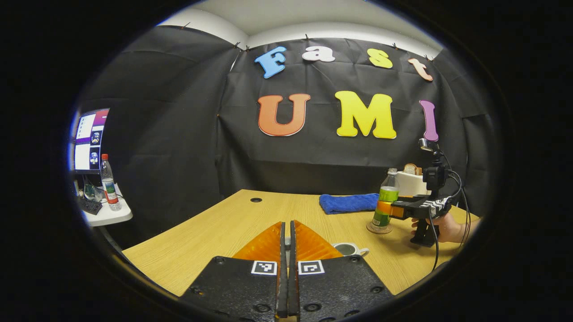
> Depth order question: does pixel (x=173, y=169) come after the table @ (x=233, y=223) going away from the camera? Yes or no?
Yes
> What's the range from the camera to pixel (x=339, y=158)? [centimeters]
Pixel (x=339, y=158) has a depth from the camera of 69.6 centimeters.
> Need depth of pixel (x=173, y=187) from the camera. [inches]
Pixel (x=173, y=187) appears at a camera distance of 23.9 inches.
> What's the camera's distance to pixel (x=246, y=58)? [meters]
Along the camera's viewing axis, pixel (x=246, y=58) is 0.862 meters out.
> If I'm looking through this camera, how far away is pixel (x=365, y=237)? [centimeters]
Relative to the camera, pixel (x=365, y=237) sits at a depth of 30.6 centimeters.
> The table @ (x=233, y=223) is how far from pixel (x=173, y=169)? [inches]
distance from pixel (x=173, y=169) to the table @ (x=233, y=223) is roughly 21.3 inches
